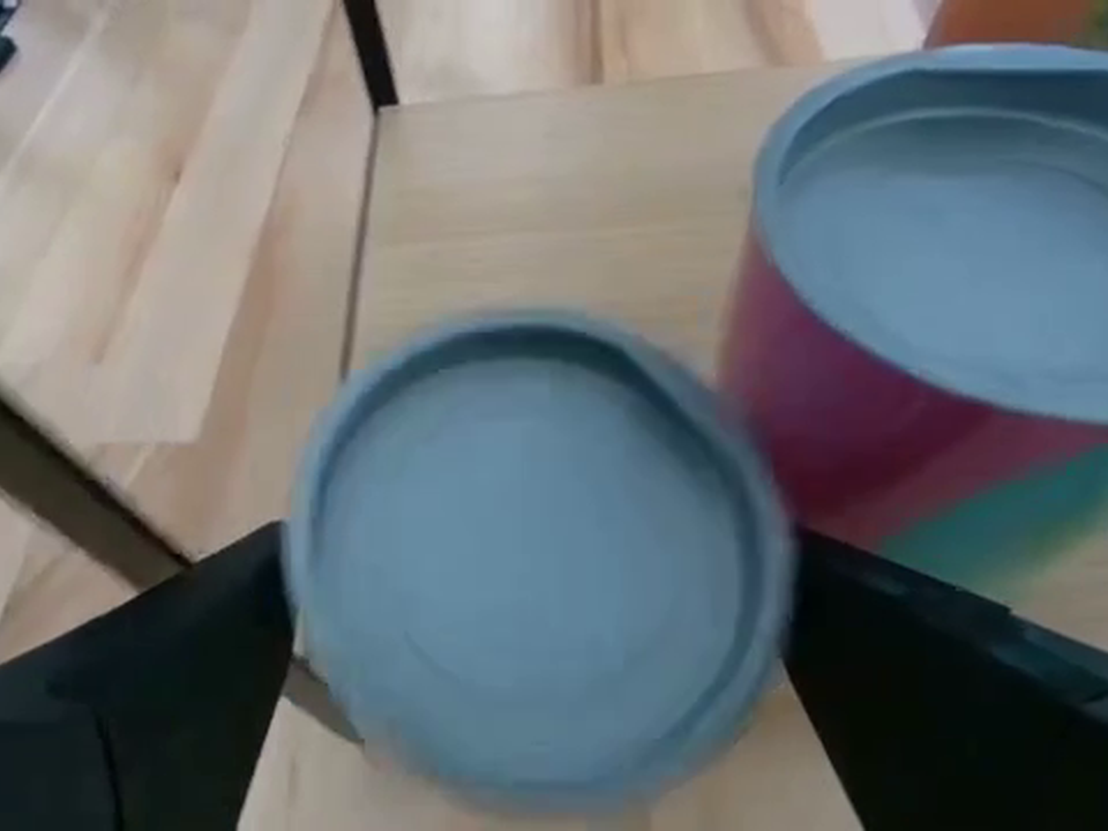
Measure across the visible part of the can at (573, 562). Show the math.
Physical size ≈ 6.0 cm
Edge pixels: (285, 562), (790, 562)
Size in pixels = 790 − 285 = 505 px
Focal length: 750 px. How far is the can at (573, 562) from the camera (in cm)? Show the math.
Distance = focal length × physical size ÷ size in pixels = 750 × 6.0 ÷ 505 = 8.9 cm
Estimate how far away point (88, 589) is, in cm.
21.8
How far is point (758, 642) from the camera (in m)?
0.085
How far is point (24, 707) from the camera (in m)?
0.056
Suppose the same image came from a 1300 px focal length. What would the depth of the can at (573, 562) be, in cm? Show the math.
Distance = focal length × physical size ÷ size in pixels = 1300 × 6.0 ÷ 505 = 15.4 cm
